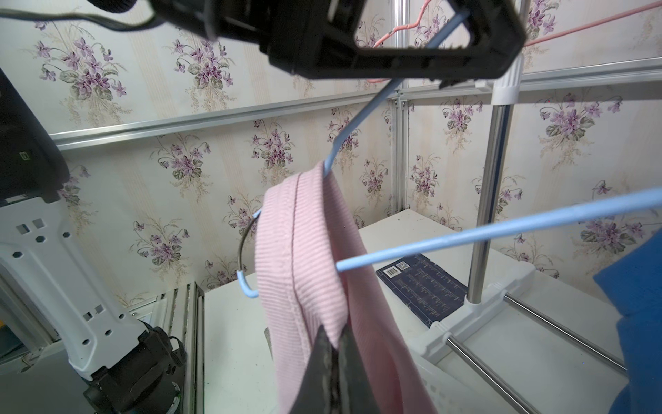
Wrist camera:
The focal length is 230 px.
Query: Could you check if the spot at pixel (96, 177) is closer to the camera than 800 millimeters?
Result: Yep.
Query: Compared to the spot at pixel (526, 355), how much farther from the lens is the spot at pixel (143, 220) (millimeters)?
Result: 180 millimeters behind.
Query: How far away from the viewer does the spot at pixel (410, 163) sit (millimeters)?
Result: I'd say 840 millimeters.
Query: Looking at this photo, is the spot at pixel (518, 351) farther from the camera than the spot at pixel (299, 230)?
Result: Yep.
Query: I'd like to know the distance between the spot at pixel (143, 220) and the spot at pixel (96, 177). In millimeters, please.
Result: ~119 millimeters
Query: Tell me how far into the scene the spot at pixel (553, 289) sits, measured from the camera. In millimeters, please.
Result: Depth: 482 millimeters.
